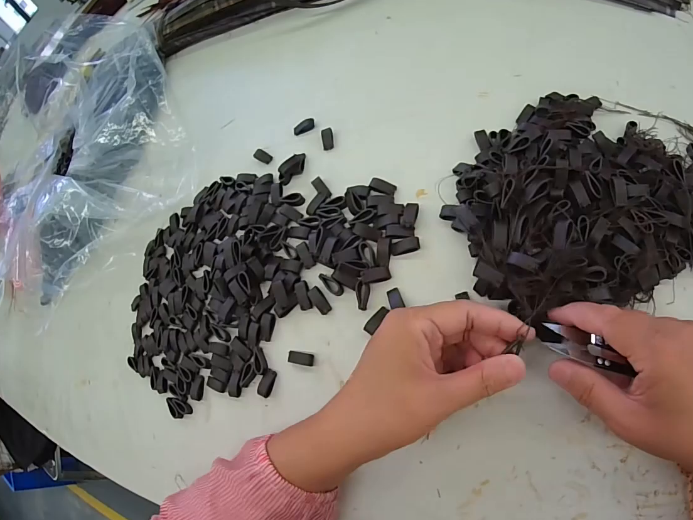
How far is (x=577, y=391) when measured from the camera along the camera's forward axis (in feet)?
0.597

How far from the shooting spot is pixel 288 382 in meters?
0.301

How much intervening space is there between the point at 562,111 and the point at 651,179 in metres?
0.100

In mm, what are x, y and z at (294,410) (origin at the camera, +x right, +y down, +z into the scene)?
(-47, 118, 293)

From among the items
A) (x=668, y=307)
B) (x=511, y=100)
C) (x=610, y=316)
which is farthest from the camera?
(x=511, y=100)

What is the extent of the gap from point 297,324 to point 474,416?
6.13 inches

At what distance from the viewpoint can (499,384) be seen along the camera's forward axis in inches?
7.59

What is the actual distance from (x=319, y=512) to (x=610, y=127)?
0.386m

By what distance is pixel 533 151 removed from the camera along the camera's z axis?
0.873ft

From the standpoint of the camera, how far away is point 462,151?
0.312 meters

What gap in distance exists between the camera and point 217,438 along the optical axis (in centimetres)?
30.7

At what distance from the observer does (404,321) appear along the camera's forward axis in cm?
21.0

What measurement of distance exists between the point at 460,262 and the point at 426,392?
0.119 meters

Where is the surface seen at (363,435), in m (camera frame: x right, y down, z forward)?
(0.005, 0.094, 0.193)

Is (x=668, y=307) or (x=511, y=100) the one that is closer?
(x=668, y=307)

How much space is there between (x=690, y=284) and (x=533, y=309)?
0.152 meters

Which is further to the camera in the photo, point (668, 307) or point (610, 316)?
point (668, 307)

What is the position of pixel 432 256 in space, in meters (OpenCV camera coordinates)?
(0.065, -0.003, 0.289)

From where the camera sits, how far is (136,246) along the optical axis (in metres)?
0.409

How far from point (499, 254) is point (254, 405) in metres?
0.230

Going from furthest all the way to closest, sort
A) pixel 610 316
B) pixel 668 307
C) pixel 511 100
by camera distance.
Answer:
pixel 511 100, pixel 668 307, pixel 610 316

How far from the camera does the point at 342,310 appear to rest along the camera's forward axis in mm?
302

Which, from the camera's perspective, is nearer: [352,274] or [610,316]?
[610,316]
